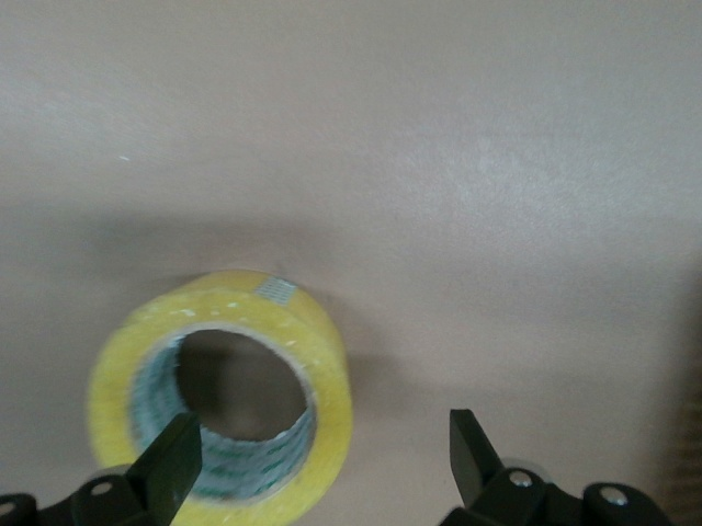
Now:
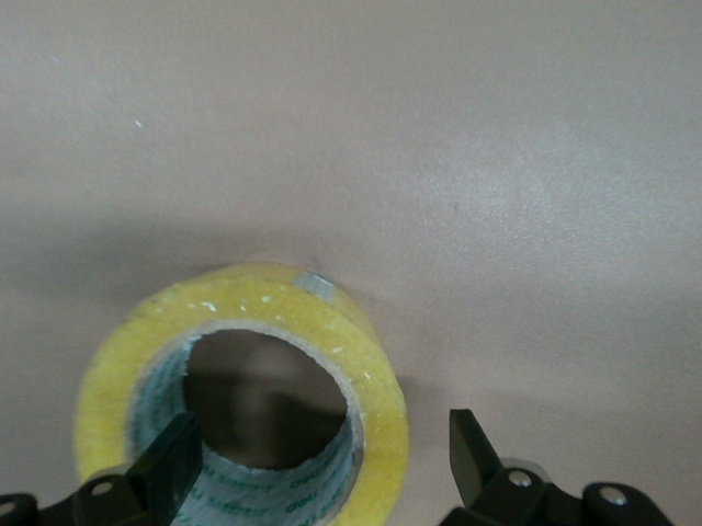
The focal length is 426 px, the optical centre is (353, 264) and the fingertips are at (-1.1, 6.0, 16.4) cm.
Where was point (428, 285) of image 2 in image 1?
[376, 283]
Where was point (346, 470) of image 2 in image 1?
[305, 437]
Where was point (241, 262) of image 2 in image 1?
[217, 271]
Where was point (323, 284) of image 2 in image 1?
[284, 288]
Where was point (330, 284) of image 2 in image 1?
[293, 286]
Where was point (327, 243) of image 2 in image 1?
[289, 252]
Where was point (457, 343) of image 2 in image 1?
[404, 330]
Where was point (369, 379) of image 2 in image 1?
[318, 364]
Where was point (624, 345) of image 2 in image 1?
[545, 324]
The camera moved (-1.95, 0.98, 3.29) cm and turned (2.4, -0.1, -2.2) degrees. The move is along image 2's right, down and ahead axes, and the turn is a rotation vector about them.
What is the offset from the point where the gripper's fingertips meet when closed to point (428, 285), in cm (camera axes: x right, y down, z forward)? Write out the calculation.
Same point in image 1: (376, 283)
Lens distortion: small
With the camera's turn undone = (376, 283) rotated by (-2.4, 0.1, 2.2) degrees = (376, 302)
Shift in x = 376 − 428 = -52 px
Pixels from centre = 376 − 353 = 23 px
Depth = (focal length × move right − pixels from centre × move ahead) / shift = (426 × (-1.95) − 23 × 3.29) / (-52) = (-830.7 − 75.67) / (-52) = -906.37 / (-52) = 17.4 cm
Right of the camera = (x − centre x) × depth / focal length = (428 − 353) × 17.4 / 426 = 3.1 cm
Down from the camera = (y − centre y) × depth / focal length = (285 − 264) × 17.4 / 426 = 0.9 cm
From the fingertips = (right, down, depth) − fingertips = (3.1, 0.9, 17.4) − (-1.1, 6.0, 16.4) = (4.2, -5.1, 1.0) cm
Between the fingers? no
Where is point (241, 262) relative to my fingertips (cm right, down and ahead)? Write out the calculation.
Same point in image 1: (217, 271)
Lens distortion: small
With the camera's turn undone = (217, 271) rotated by (-2.4, 0.1, 2.2) degrees = (217, 284)
Shift in x = 217 − 241 = -24 px
Pixels from centre = 217 − 353 = -136 px
Depth = (focal length × move right − pixels from centre × move ahead) / shift = (426 × (-1.95) − (-136) × 3.29) / (-24) = (-830.7 − (-447.44)) / (-24) = -383.26 / (-24) = 16.0 cm
Right of the camera = (x − centre x) × depth / focal length = (241 − 353) × 16.0 / 426 = -4.2 cm
Down from the camera = (y − centre y) × depth / focal length = (262 − 264) × 16.0 / 426 = -0.1 cm
From the fingertips = (right, down, depth) − fingertips = (-4.2, -0.1, 16.0) − (-1.1, 6.0, 16.4) = (-3.1, -6.1, -0.4) cm
Between the fingers? no
